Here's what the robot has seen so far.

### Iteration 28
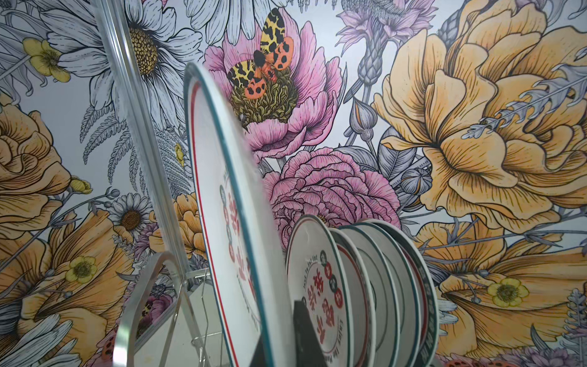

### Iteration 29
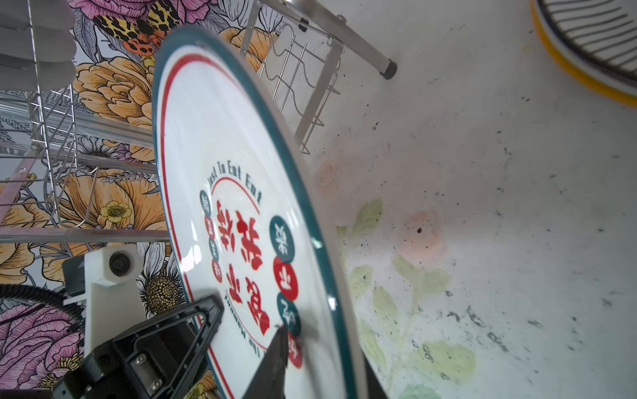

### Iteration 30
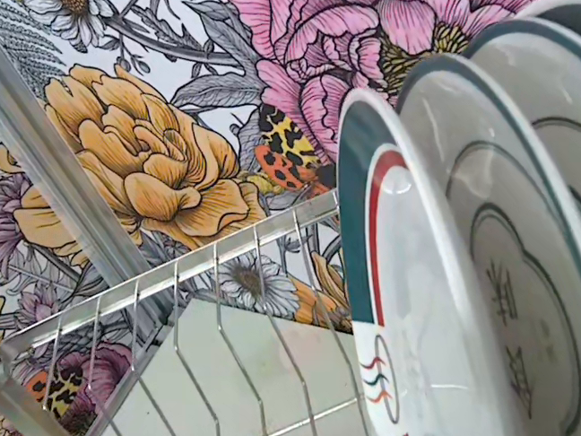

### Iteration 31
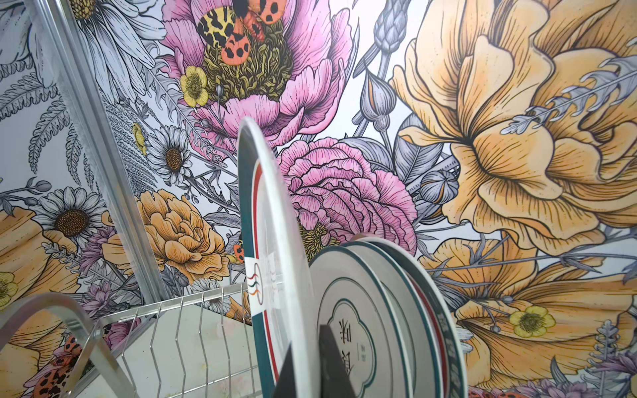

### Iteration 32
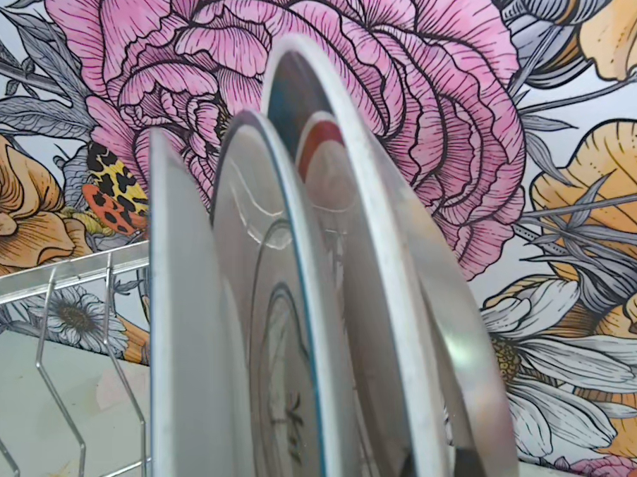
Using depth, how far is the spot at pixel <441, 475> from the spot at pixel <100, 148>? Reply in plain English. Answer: ~424 millimetres
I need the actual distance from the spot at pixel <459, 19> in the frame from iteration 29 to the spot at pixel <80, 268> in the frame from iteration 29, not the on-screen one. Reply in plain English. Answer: About 378 millimetres apart.
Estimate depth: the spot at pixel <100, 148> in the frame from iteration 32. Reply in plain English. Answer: About 439 millimetres from the camera.
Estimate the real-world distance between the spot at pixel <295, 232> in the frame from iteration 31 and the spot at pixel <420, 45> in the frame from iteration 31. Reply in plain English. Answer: I get 310 millimetres.
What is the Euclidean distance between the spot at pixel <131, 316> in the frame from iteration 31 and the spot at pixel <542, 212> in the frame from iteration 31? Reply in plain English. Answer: About 542 millimetres.
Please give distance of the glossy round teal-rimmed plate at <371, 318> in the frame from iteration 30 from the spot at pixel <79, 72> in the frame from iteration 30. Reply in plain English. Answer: Around 445 millimetres.
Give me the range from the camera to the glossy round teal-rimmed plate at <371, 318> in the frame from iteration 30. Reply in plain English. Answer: Looks like 268 millimetres.
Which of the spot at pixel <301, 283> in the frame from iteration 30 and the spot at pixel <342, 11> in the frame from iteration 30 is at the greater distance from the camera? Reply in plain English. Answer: The spot at pixel <301, 283> in the frame from iteration 30 is further away.
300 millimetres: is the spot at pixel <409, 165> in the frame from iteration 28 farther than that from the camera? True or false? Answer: true
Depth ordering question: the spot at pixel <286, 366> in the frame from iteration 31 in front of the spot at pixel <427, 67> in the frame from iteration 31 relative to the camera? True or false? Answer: true
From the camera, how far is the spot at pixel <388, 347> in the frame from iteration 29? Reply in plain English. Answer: I'd say 223 millimetres.
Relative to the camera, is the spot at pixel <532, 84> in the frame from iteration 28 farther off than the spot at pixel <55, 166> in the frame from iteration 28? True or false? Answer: false
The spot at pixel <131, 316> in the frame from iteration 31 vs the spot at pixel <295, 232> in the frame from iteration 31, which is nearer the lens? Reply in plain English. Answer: Pretty sure it's the spot at pixel <295, 232> in the frame from iteration 31.
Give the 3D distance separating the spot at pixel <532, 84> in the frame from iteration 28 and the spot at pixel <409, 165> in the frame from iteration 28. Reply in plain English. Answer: Just about 180 millimetres.
